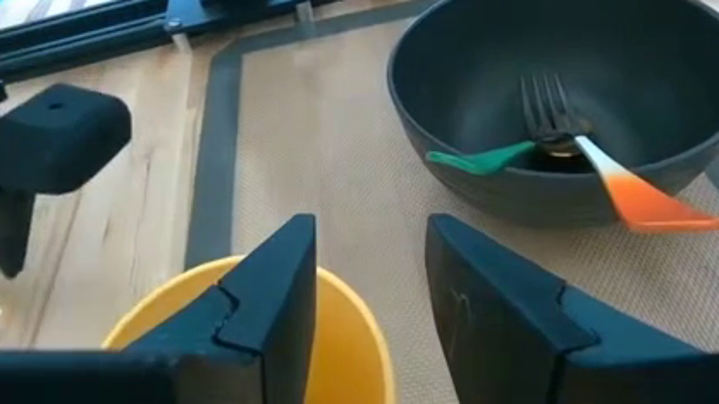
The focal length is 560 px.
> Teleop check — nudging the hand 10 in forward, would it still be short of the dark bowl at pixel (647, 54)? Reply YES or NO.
NO
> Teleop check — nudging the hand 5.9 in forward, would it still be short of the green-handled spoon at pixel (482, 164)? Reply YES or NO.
NO
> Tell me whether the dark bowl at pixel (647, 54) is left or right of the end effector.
right
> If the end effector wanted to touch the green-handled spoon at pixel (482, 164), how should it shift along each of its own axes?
right 49 mm; down 22 mm; forward 97 mm
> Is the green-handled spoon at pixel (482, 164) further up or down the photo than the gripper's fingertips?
up
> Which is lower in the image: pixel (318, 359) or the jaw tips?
pixel (318, 359)
